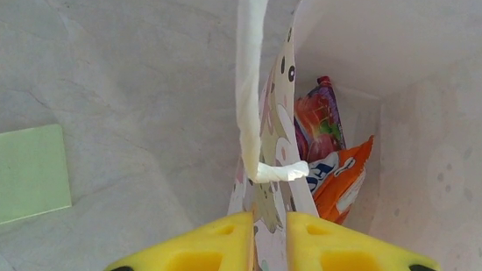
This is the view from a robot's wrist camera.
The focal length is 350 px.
**Find the distance between the orange snack at <336, 178> and the camera. Use cm. Use a full sentence.**
The estimated depth of the orange snack at <336, 178> from the camera is 27.8 cm.

**Is the gripper going to be short of the green note even after moving 24 cm in the direction it points?**
no

**The gripper needs to line up with the green note; what side-to-side move does that take in cm? Use a full sentence.**
Taken left-right from the claw, the green note is located 21.3 cm to the left.

**Do we move right or left to line up with the orange snack at <336, 178>? Use a full sentence.**
Relative to the end effector, the orange snack at <336, 178> falls on the right.

